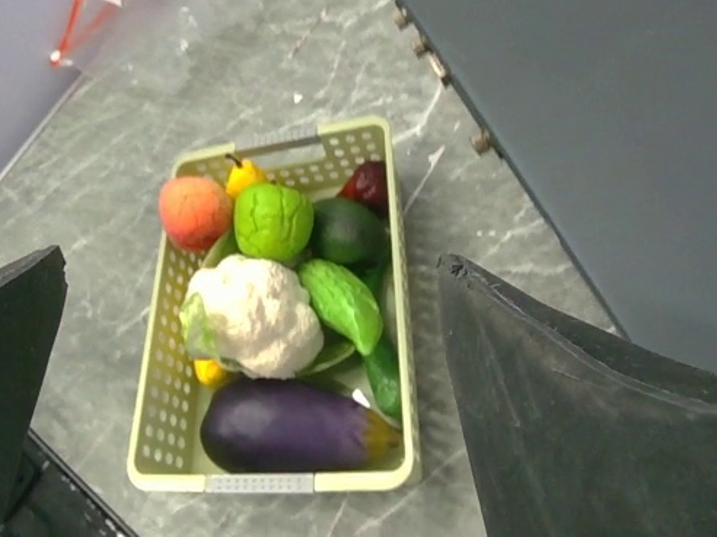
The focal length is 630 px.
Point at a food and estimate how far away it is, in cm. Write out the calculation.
Position in the image: (279, 427)
Edge pixels: (201, 425), (388, 425)
Size in pixels = 388 - 201 = 187 px
Actual size: about 13.7 cm
Depth = focal length * actual size / size in pixels = 630 * 13.7 / 187 = 46.2 cm
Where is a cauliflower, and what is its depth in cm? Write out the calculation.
Position in the image: (248, 315)
Edge pixels: (239, 370), (270, 261)
Size in pixels = sqrt((270 - 239)^2 + (370 - 261)^2) = 113 px
Actual size: about 8.3 cm
Depth = focal length * actual size / size in pixels = 630 * 8.3 / 113 = 46.3 cm
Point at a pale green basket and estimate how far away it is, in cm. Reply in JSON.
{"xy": [308, 157], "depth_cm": 58.7}
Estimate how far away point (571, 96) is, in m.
0.241
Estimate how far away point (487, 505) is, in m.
0.112
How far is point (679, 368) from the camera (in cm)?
8.2
